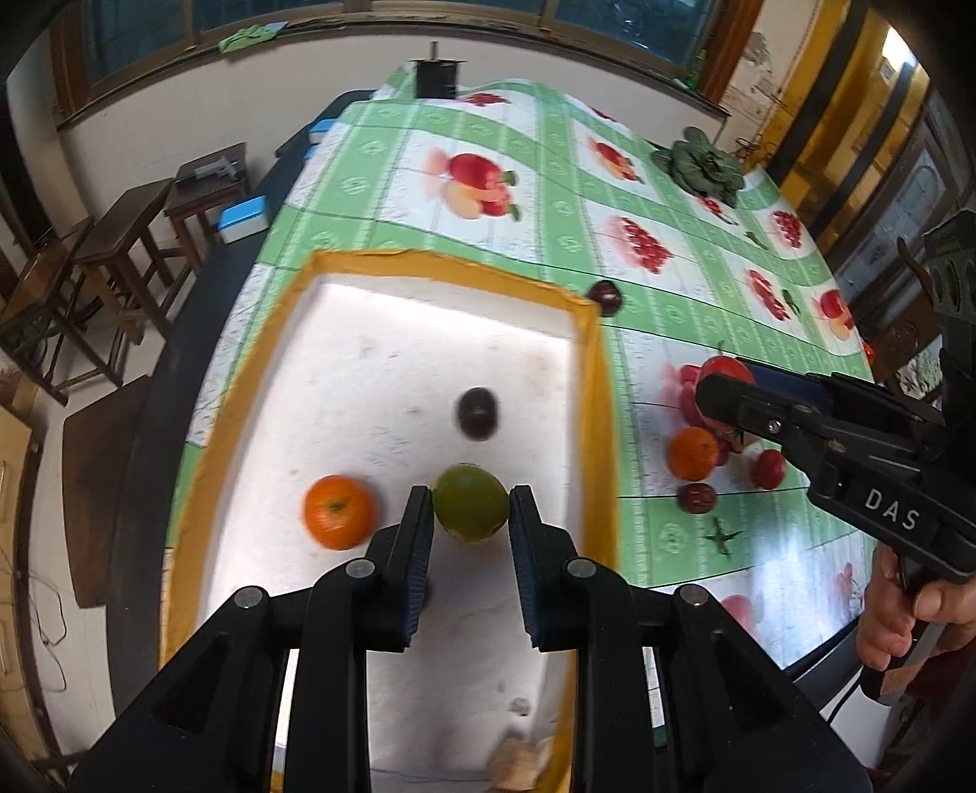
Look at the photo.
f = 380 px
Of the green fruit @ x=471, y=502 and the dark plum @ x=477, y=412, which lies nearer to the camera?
the green fruit
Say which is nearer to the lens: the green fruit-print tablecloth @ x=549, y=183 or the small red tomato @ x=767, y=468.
the small red tomato
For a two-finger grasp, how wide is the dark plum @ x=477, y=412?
roughly 0.02 m
